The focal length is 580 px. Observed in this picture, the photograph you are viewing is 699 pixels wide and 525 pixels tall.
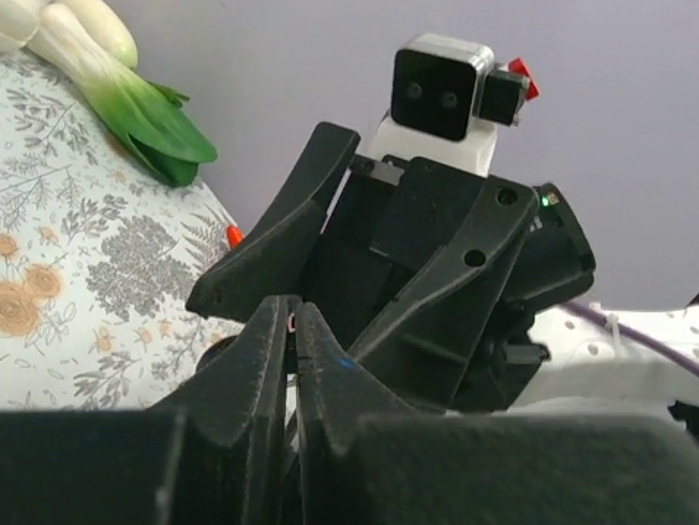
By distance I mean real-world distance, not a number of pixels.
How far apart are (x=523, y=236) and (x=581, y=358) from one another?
19.9cm

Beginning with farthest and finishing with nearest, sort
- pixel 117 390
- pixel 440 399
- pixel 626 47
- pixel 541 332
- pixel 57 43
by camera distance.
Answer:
pixel 626 47, pixel 57 43, pixel 117 390, pixel 541 332, pixel 440 399

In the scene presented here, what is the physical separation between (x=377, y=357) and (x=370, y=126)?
55.2cm

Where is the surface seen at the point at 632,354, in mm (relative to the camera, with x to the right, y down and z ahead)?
(194, 63, 414)

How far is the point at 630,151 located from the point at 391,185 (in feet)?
1.638

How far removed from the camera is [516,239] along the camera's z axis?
23.2 cm

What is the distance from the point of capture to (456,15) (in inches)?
25.72

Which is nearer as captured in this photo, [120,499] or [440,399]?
[120,499]

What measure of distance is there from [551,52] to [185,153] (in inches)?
16.56

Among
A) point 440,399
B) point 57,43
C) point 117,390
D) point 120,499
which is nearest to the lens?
point 120,499

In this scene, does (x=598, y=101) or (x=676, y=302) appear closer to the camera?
(x=598, y=101)

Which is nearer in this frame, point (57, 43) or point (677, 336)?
point (677, 336)

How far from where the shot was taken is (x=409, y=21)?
0.672 m

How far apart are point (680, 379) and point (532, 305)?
17.6 cm

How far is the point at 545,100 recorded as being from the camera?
26.15 inches

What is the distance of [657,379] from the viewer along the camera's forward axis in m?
0.432

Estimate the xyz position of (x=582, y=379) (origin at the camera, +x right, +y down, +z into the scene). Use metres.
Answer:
(0.159, 0.080, 0.412)

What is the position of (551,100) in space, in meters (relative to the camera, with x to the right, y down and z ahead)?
(0.227, -0.183, 0.663)

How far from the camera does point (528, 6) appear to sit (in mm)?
638

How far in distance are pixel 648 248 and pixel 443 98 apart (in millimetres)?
524

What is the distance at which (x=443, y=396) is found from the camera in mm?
235

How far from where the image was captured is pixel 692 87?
634 millimetres

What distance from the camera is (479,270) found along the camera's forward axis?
0.216 meters
